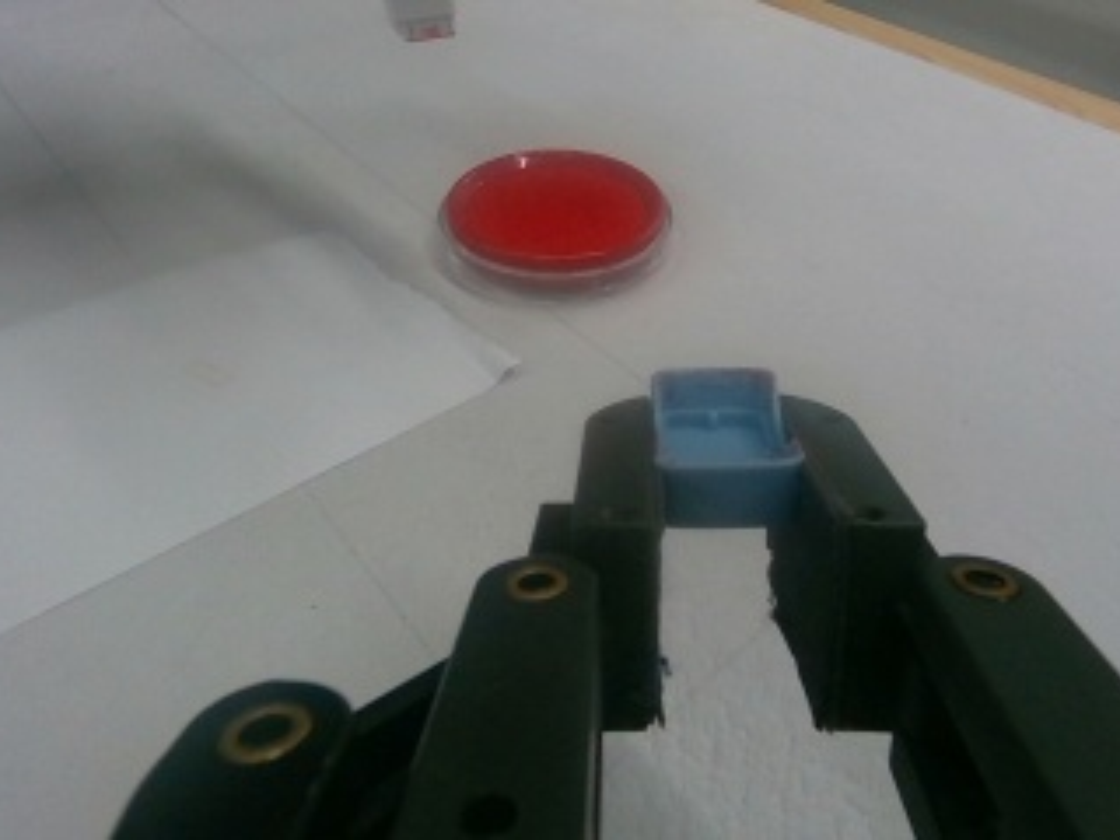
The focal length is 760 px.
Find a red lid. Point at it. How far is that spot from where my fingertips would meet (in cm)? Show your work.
Where the fingertips would meet: pixel (706, 463), depth ≈ 11.2 cm
Red lid: pixel (551, 215), depth ≈ 26.1 cm
Ahead = object depth − fingertip depth = 26.1 − 11.2 = 14.9 cm
Right of the fingertips ≈ -4.1 cm
Down from the fingertips ≈ -7.6 cm
Distance = √(ahead² + right² + down²) = √(14.9² + (-4.1)² + (-7.6)²) = 17.2 cm
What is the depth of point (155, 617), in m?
0.16
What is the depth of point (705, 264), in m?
0.27
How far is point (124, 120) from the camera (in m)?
0.32
